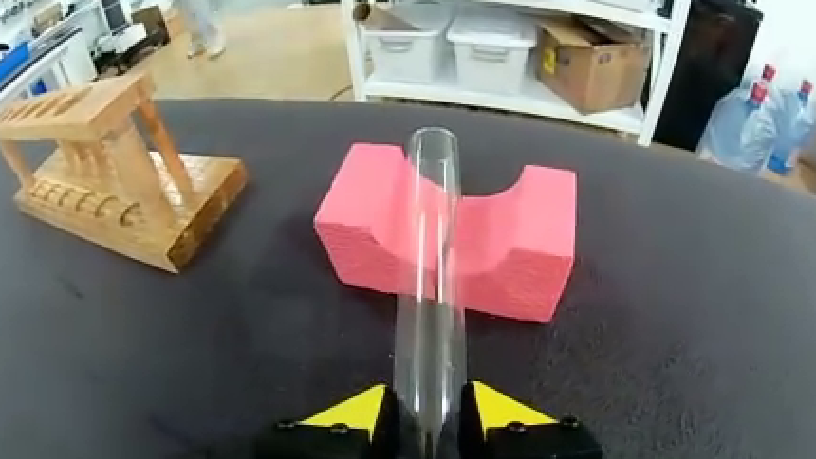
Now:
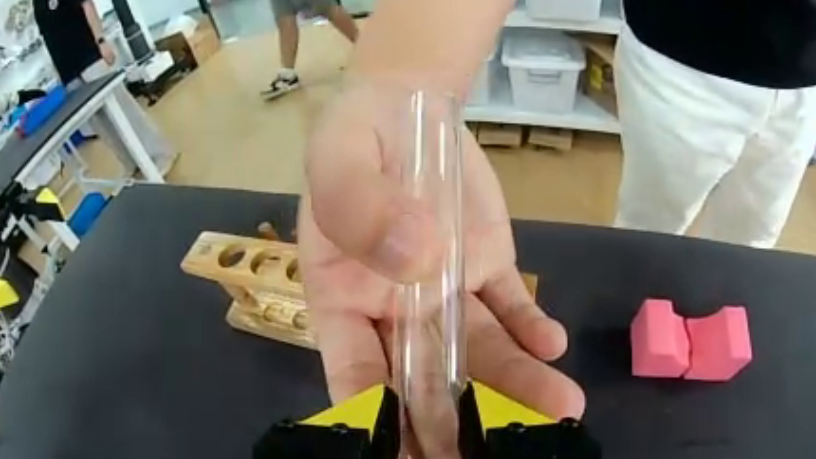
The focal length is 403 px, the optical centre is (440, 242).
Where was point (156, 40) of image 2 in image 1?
[133, 12]
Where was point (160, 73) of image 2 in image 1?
[132, 44]
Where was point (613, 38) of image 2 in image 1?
[566, 17]
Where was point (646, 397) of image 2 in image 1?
[354, 320]
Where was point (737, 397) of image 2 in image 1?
[565, 358]
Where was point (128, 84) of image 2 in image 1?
[99, 53]
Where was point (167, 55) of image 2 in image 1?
[141, 28]
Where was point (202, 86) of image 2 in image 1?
[170, 60]
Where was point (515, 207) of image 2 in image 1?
hidden
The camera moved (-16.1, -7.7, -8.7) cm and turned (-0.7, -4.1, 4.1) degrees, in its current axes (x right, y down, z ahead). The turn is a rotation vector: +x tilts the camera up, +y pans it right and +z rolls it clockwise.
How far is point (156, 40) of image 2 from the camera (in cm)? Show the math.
In image 1: (133, 12)
Lens distortion: too large to triangulate
Depth by eye ≈ 276.4 cm
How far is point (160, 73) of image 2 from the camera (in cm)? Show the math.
In image 1: (132, 44)
Lens distortion: too large to triangulate
Depth by eye ≈ 273.6 cm
